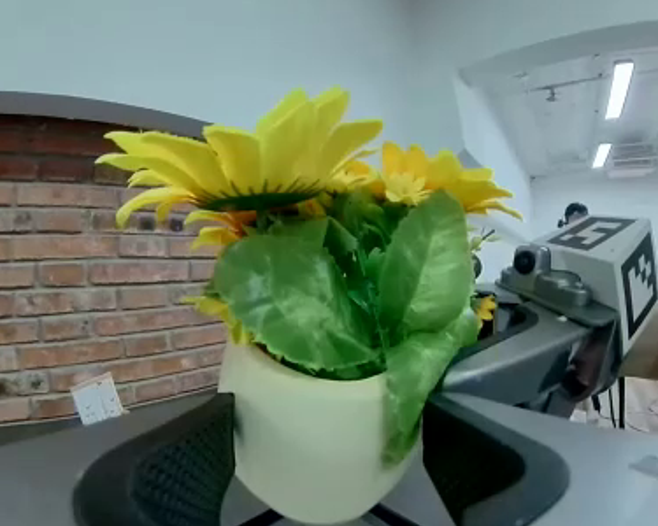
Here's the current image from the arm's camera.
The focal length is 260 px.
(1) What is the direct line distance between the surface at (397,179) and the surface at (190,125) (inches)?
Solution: My estimate is 24.5 inches.
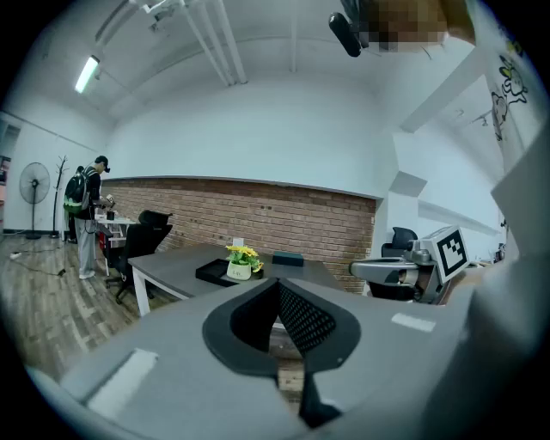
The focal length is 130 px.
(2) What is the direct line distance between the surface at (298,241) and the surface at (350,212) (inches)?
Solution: My estimate is 22.3 inches.
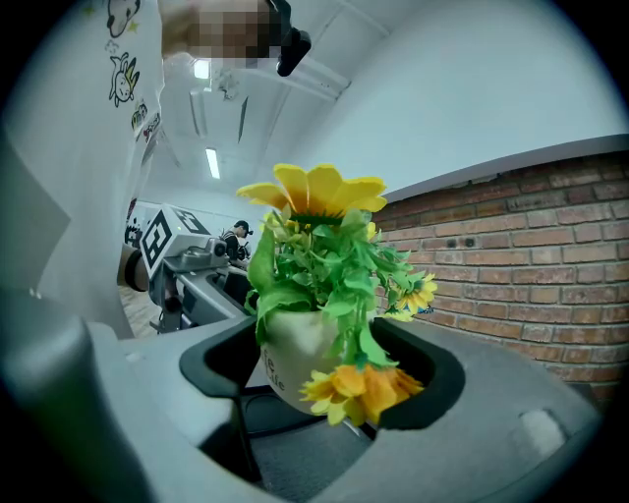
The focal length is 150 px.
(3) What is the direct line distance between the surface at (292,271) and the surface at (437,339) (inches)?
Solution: My estimate is 3.0 inches.
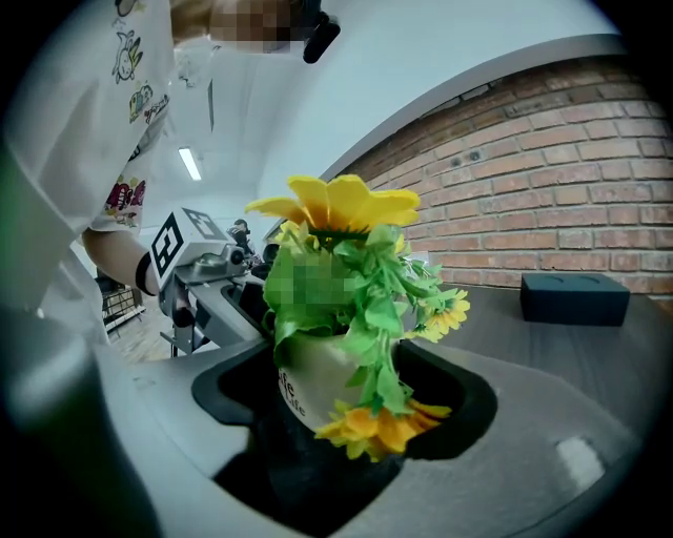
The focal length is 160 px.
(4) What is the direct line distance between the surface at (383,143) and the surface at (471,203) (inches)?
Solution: My estimate is 19.9 inches.
